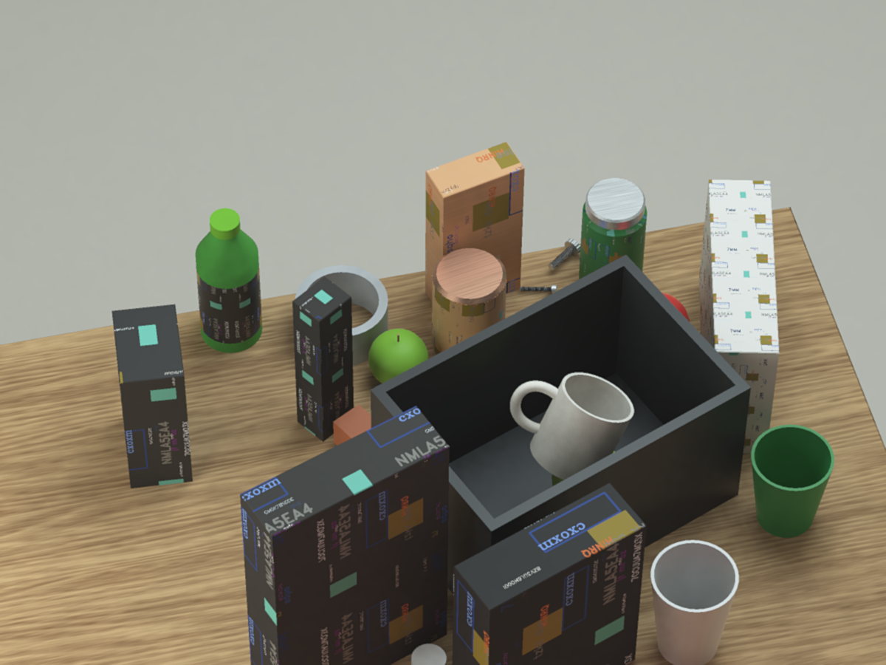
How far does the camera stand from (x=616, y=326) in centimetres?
351.0

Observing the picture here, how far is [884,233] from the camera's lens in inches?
180.23

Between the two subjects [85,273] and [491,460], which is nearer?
[491,460]

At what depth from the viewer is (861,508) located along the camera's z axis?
3467mm

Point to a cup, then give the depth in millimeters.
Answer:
(789,478), 3461 millimeters

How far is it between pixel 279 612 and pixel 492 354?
38.5 cm

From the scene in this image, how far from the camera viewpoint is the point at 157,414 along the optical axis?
3.39 meters

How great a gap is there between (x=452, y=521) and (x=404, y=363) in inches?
10.16

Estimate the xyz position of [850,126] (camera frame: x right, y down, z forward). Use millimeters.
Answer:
(542, -274, 4696)

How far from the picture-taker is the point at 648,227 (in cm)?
458.1

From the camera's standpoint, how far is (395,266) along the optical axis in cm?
453.6

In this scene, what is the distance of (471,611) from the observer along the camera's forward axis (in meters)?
3.17

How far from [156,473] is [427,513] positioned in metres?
0.38

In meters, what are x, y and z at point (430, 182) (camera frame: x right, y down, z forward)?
(-0.012, -0.149, 3.493)

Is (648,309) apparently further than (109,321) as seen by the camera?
No

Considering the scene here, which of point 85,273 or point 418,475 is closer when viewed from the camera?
point 418,475

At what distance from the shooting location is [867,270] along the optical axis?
4.54 meters

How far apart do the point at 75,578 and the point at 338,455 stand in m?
0.40
